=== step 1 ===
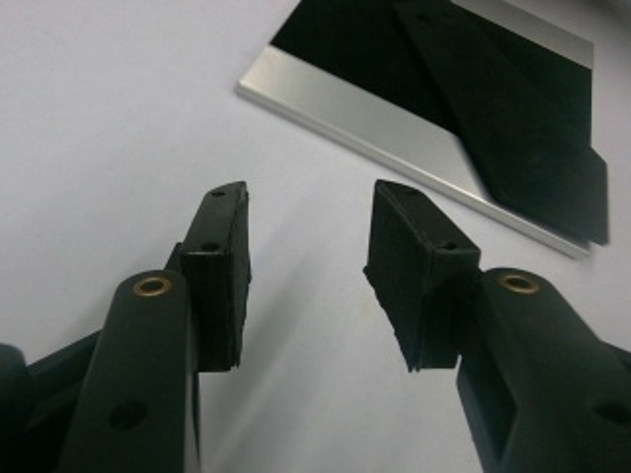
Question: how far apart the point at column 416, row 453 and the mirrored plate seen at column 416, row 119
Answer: about 14.0 cm

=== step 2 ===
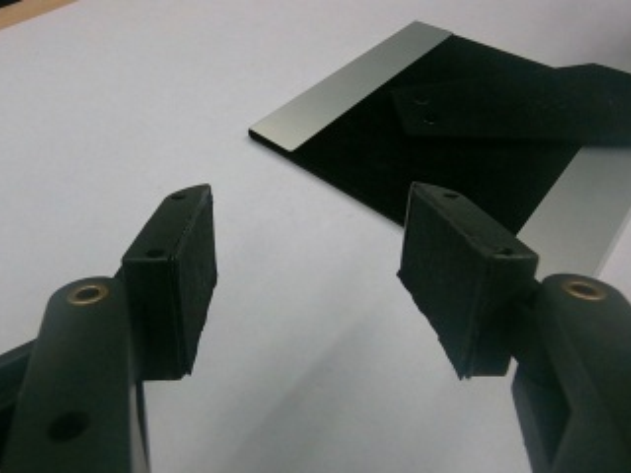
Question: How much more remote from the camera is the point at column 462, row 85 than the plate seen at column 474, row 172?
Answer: about 3.9 cm

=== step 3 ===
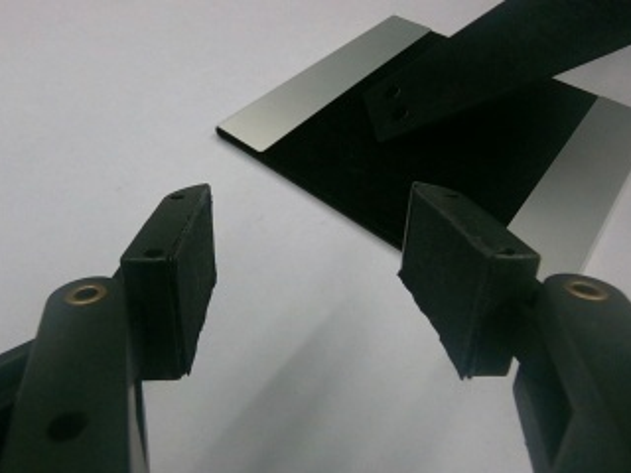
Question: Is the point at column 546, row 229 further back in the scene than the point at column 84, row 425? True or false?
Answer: true

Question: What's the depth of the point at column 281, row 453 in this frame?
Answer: about 12.2 cm

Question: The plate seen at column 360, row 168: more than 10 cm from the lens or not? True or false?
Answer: true

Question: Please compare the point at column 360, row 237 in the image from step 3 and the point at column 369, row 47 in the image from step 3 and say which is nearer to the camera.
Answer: the point at column 360, row 237 in the image from step 3

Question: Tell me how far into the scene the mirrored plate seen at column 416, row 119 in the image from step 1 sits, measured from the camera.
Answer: about 20.1 cm

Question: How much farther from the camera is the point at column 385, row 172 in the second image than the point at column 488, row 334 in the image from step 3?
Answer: 12.3 cm

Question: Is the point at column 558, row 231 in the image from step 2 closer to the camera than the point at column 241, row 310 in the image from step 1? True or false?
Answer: false

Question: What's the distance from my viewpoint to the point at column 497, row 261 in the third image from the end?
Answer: about 17.7 cm

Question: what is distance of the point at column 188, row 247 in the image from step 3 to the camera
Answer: about 8.3 cm

